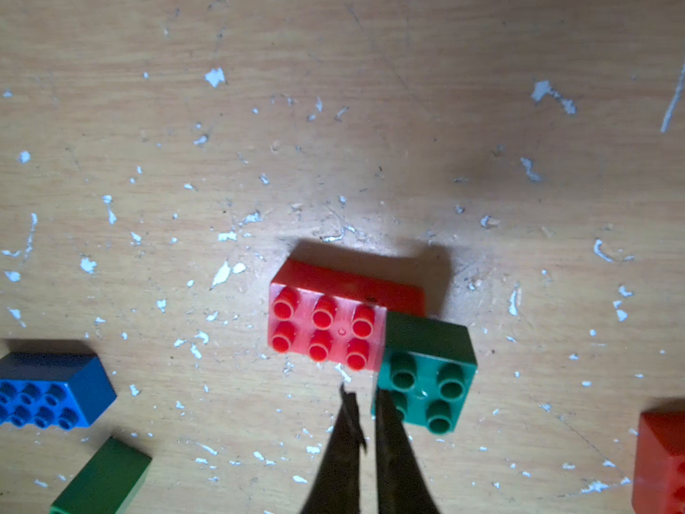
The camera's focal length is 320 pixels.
**Which way, leftward or rightward in the camera's view, must the teal square brick at pixel (427, 369) be slid to knock into the dark green brick at pixel (106, 483)?**
leftward

**Suppose someone pokes the dark green brick at pixel (106, 483) so it slides left in the picture; does it go toward the centre or away from the centre of the frame?**
away from the centre

